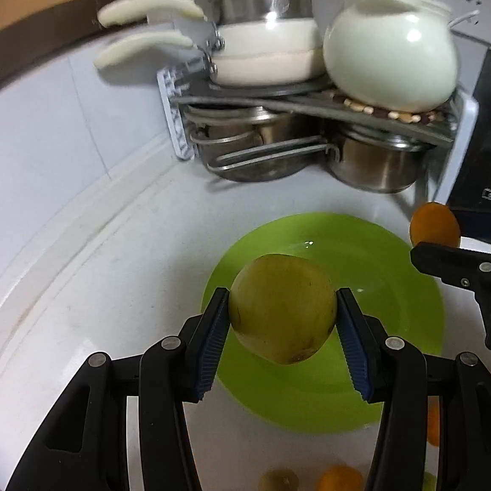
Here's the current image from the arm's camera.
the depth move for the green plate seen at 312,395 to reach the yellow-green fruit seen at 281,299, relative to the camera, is closer
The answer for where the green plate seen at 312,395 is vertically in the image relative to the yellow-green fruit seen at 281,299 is down.
